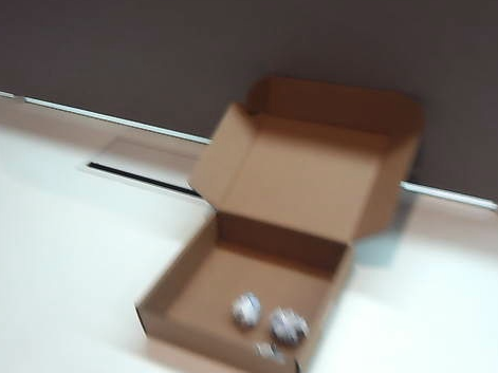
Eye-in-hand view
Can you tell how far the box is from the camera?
67.7 cm
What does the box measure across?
24.0 cm
